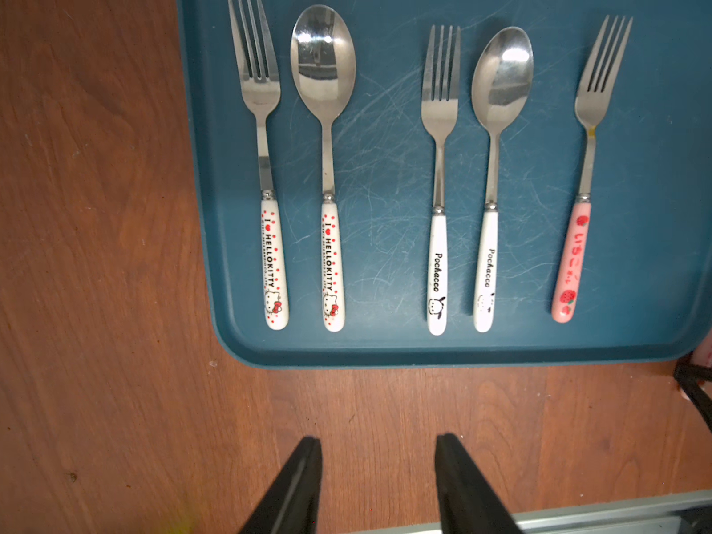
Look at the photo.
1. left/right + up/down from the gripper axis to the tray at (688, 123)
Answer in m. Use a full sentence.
Aligning the claw with the tray at (688, 123) in the gripper's frame takes 0.209 m to the right and 0.080 m up.
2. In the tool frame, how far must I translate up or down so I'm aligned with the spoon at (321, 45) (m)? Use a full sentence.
In the end effector's frame, the vertical correction needed to align with the spoon at (321, 45) is 0.116 m up.
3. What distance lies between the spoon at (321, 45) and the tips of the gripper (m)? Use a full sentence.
The separation between the fingertips and the spoon at (321, 45) measures 0.179 m.
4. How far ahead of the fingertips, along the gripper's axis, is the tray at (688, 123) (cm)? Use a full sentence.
To be level with the tray at (688, 123), the gripper must still advance 16.2 cm.
